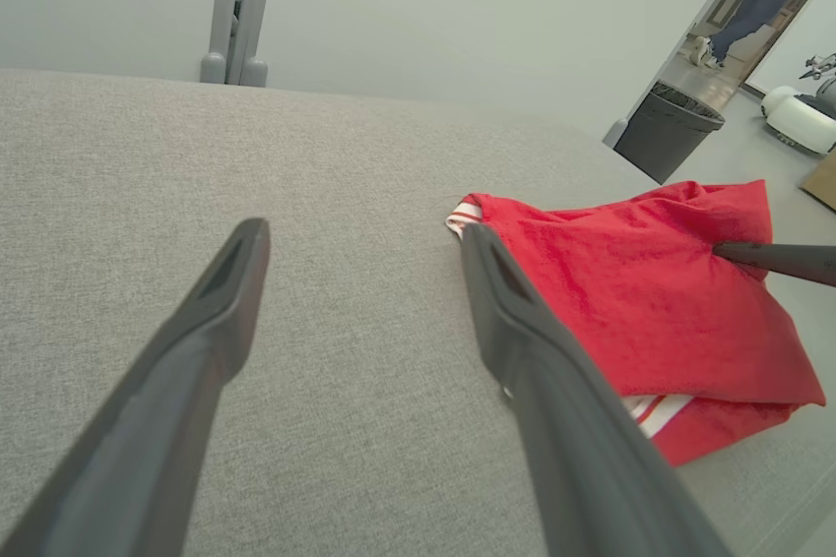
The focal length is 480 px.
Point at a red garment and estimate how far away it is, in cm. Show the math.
Pixel: (677, 321)
Edge pixels: (606, 206), (680, 464)
Span in the image = sqrt((680 - 606)^2 + (464 - 206)^2) = 268 px
Real span ≈ 17.0 cm
Distance from the camera = focal length * real span / span in the image = 480 * 17.0 / 268 = 30.4 cm
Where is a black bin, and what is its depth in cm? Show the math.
Pixel: (673, 121)
Edge pixels: (637, 109), (692, 151)
Span in the image = sqrt((692 - 637)^2 + (151 - 109)^2) = 69 px
Real span ≈ 18.8 cm
Distance from the camera = focal length * real span / span in the image = 480 * 18.8 / 69 = 130.8 cm
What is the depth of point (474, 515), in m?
0.217
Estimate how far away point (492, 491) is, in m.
0.227
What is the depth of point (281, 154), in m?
0.373
